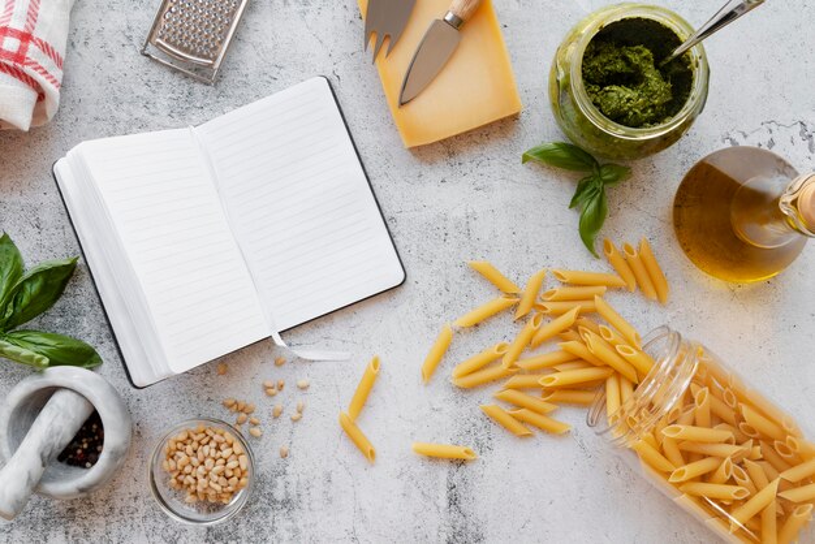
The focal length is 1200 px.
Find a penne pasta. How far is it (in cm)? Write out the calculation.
Location: (589, 279)
Endpoints: (552, 275), (625, 284)
Apparent size = √((625 - 552)² + (284 - 275)²) = 74 px
True size ≈ 4.6 cm
Distance from the camera = focal length × true size / apparent size = 1200 × 4.6 / 74 = 74.6 cm
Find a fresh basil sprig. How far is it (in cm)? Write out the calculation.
Location: (585, 186)
Endpoints: (556, 142), (598, 255)
Apparent size = √((598 - 556)² + (255 - 142)²) = 121 px
True size ≈ 7.5 cm
Distance from the camera = focal length × true size / apparent size = 1200 × 7.5 / 121 = 74.4 cm
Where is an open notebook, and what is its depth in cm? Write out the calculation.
Location: (228, 229)
Endpoints: (90, 266), (371, 190)
Apparent size = √((371 - 90)² + (266 - 190)²) = 291 px
True size ≈ 18.2 cm
Distance from the camera = focal length × true size / apparent size = 1200 × 18.2 / 291 = 75.1 cm
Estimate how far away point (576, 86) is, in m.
0.694
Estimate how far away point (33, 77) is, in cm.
73.4
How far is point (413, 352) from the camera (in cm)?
76.4
